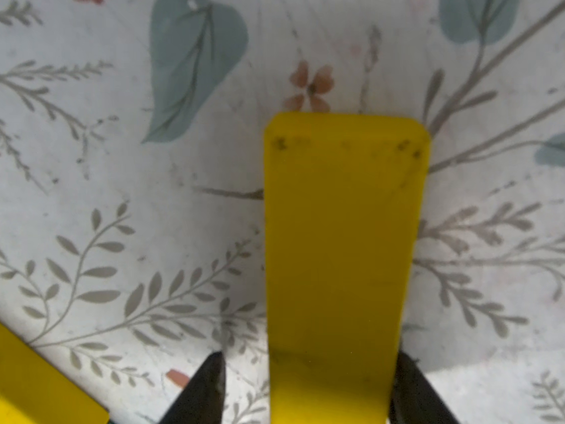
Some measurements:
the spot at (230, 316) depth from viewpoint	3.8 inches
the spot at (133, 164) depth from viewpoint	3.2 inches
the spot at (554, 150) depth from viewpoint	2.5 inches
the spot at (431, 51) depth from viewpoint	2.4 inches
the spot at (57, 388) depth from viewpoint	4.6 inches
